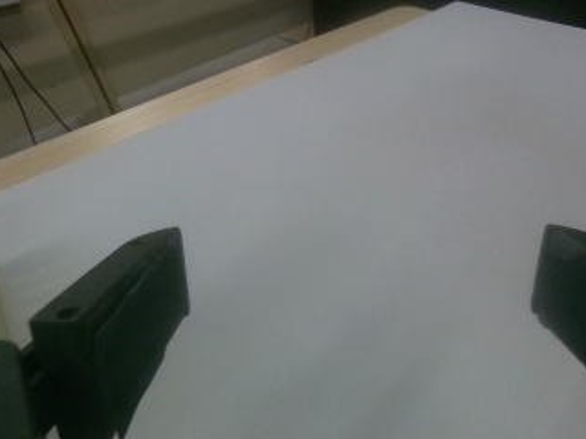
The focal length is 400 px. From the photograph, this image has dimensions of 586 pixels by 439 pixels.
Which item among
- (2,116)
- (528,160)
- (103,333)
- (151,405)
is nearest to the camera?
(103,333)

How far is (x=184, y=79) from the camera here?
1.52 meters

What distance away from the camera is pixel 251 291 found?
0.24 meters

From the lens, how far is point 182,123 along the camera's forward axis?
38.8cm

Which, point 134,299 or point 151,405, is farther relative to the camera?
point 151,405

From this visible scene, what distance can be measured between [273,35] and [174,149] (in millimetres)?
1471

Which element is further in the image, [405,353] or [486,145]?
[486,145]

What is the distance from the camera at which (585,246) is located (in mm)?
76

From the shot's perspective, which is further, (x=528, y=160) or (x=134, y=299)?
(x=528, y=160)

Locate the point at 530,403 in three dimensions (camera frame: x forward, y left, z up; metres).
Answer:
(0.172, -0.108, -0.084)

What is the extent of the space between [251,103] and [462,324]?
0.29 m

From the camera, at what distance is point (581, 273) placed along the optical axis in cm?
7.5

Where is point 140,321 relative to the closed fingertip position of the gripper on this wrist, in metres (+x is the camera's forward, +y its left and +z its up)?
(-0.037, 0.046, -0.011)

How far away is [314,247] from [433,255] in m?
0.07

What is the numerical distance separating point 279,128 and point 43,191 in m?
0.20

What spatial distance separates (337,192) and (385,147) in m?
0.07

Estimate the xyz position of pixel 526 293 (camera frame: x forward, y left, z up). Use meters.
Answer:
(0.213, -0.131, -0.041)

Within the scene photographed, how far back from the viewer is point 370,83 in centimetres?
40.9

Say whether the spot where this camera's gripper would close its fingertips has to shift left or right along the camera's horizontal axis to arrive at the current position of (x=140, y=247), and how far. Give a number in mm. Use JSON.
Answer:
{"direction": "left", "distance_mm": 50}

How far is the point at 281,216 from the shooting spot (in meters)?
0.28

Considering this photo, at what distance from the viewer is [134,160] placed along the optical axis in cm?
35.3

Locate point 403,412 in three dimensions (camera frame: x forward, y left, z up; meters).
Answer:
(0.177, -0.051, -0.088)

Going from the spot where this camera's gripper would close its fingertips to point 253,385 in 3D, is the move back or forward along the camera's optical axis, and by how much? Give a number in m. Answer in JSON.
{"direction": "forward", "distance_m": 0.084}

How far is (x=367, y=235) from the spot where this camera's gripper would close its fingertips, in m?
0.15

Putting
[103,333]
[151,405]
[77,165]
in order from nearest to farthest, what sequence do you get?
[103,333] → [151,405] → [77,165]

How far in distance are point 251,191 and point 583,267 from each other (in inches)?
9.75

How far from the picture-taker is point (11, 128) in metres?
1.22
